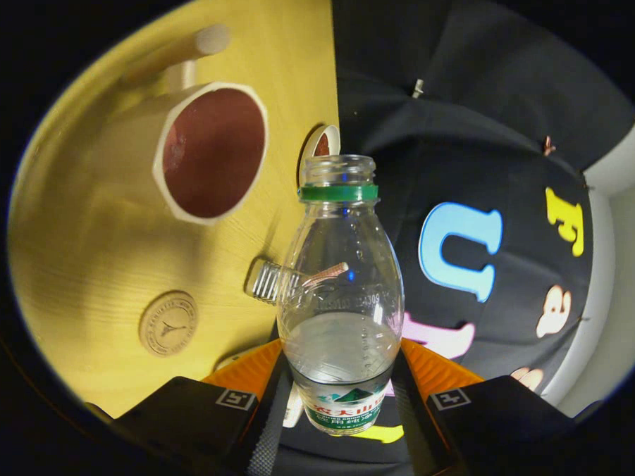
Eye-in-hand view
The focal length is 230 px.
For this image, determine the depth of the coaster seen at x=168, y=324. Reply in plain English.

Measured from the camera, the coaster seen at x=168, y=324 is 19.3 centimeters away.

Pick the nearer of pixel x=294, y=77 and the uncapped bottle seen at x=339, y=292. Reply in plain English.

In the comparison between pixel x=294, y=77 and the uncapped bottle seen at x=339, y=292, the closer to the camera is the uncapped bottle seen at x=339, y=292.

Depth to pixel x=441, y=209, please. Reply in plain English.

Looking through the camera, pixel x=441, y=209 is about 65.2 centimeters away.

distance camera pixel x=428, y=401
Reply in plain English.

Pixel x=428, y=401 is at a depth of 5.7 centimeters.

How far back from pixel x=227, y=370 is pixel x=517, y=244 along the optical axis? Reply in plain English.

From the viewpoint, pixel x=517, y=244 is farther than pixel x=227, y=370 by approximately 49.0 centimeters.

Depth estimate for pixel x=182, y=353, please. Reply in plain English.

The distance between the camera and pixel x=182, y=353 comes out to 21.1 centimeters.

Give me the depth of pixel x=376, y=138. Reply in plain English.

From the viewpoint of this photo, pixel x=376, y=138 is 78.6 centimeters away.

